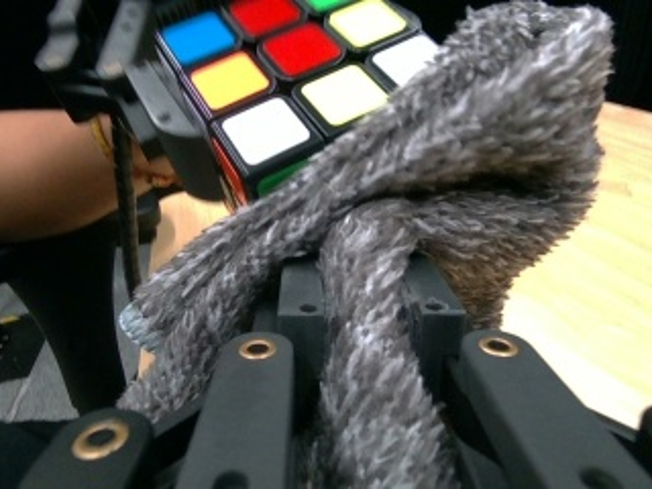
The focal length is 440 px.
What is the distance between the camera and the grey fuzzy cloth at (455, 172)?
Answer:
I'd estimate 87 mm.
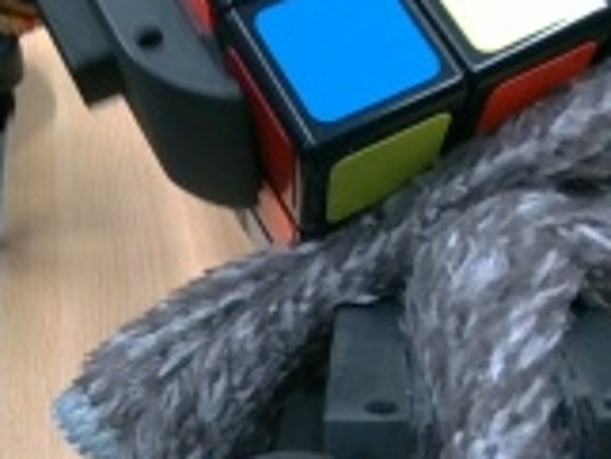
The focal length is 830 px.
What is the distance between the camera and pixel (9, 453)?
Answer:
I'd estimate 237 mm.
